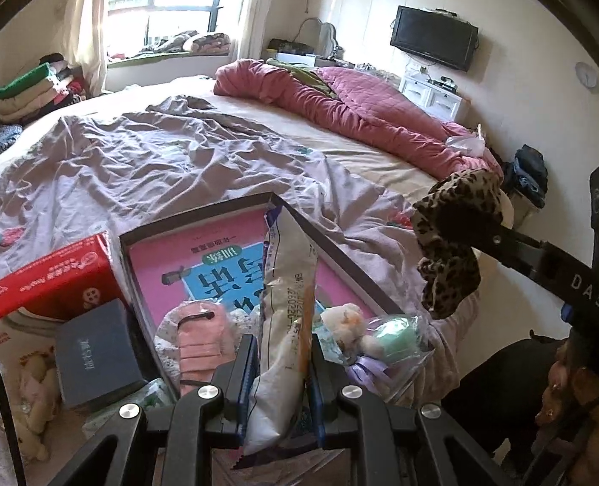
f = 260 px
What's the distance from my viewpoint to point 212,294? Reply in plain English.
Point 212,294 has a depth from the camera of 25.9 cm.
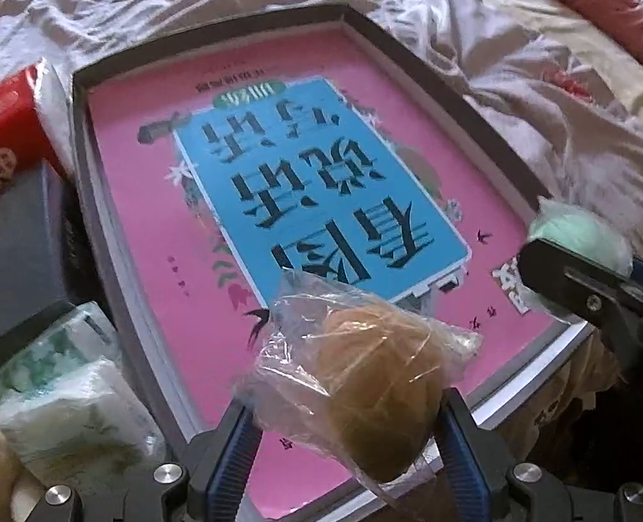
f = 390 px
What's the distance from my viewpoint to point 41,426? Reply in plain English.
Point 41,426 has a depth from the camera of 9.0 cm.
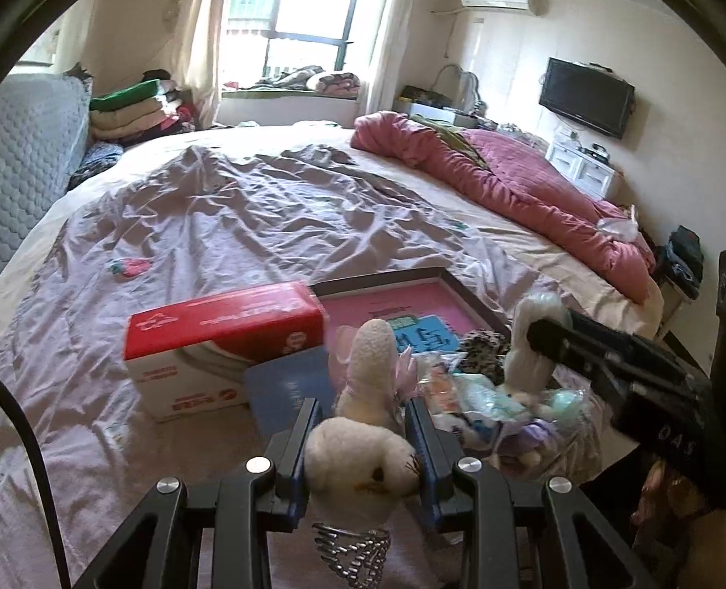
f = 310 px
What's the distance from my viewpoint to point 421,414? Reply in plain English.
Point 421,414 has a depth from the camera of 10.2 cm.
